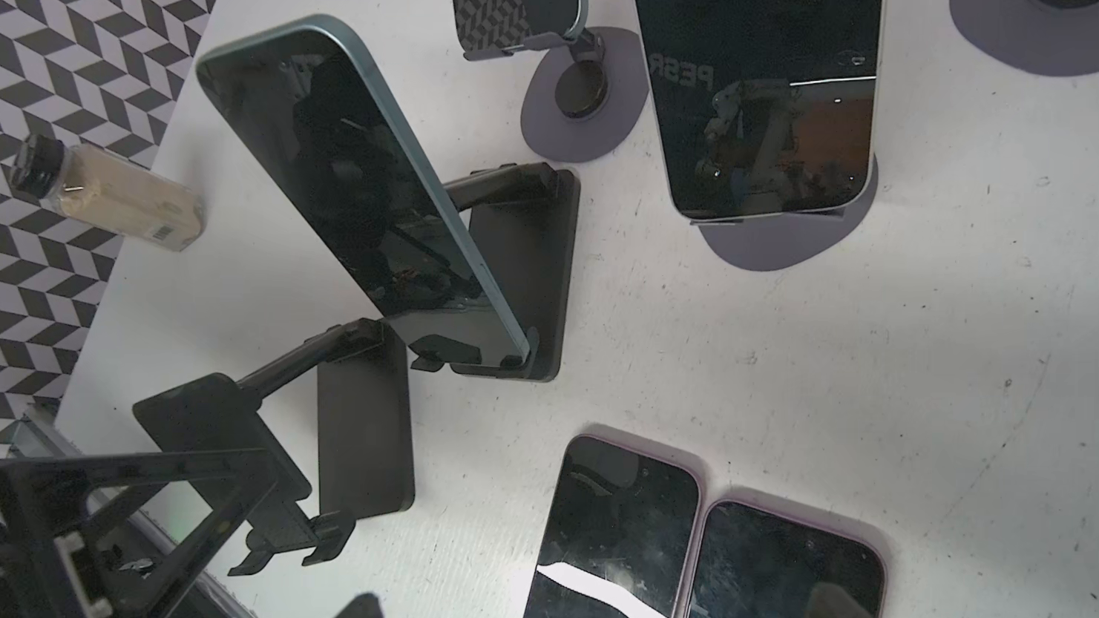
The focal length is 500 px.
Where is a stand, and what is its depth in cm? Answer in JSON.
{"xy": [372, 447], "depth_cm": 30.1}
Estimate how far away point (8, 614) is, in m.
0.14
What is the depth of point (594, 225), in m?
0.28
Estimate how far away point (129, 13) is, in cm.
49.6
